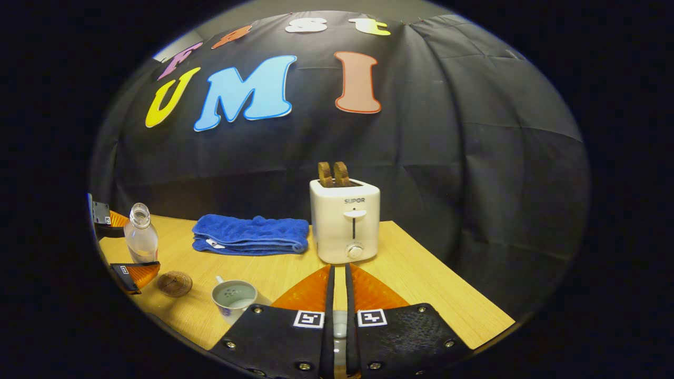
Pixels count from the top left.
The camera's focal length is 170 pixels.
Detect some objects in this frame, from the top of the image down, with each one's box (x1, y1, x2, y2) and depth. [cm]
colorful letter cutout: [334, 52, 381, 114], 48.0 cm
colorful letter cutout: [194, 55, 297, 132], 40.3 cm
white toaster: [310, 179, 380, 264], 29.0 cm
blue towel: [192, 214, 309, 256], 36.8 cm

